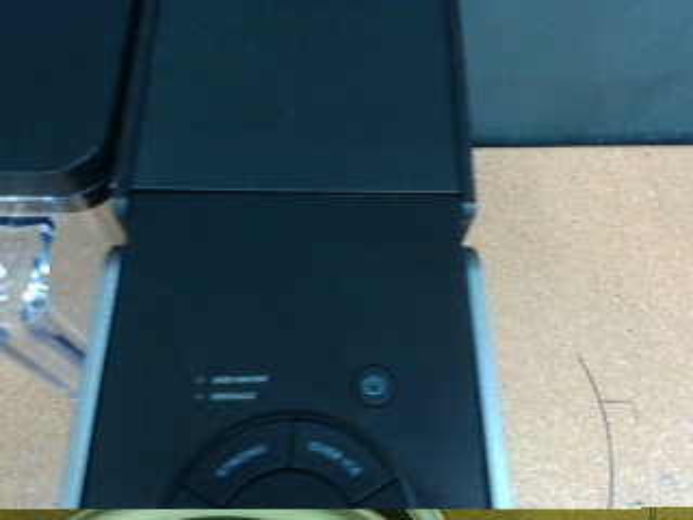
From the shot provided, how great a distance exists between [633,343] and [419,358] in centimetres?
39.0

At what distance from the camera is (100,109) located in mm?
227

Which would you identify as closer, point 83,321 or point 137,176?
point 137,176

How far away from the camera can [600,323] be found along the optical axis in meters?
0.534

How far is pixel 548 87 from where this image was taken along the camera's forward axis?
1.854 ft

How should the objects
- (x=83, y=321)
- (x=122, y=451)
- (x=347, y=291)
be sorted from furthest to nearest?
(x=83, y=321), (x=347, y=291), (x=122, y=451)

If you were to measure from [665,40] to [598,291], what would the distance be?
0.206 metres

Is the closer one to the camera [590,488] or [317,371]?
[317,371]

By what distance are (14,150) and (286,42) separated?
0.330ft

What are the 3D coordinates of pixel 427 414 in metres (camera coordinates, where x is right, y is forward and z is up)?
(0.020, 0.189, -0.044)

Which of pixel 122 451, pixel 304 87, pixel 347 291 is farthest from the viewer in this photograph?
pixel 304 87

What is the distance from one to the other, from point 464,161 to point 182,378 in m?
0.116

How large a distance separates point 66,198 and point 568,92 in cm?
45.9

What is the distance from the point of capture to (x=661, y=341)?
531mm

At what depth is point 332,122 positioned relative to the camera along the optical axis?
0.758ft

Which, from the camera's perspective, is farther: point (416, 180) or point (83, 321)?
point (83, 321)

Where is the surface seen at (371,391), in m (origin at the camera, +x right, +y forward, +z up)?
(0.004, 0.191, -0.038)

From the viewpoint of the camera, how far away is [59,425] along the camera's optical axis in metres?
0.477

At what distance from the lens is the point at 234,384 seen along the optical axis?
19.0 cm

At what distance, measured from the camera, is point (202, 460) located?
18.0 cm

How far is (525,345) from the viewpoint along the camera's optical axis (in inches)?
20.58

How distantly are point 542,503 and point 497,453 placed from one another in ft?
1.071

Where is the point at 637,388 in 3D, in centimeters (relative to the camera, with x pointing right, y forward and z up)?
(21.6, 51.4, -10.0)
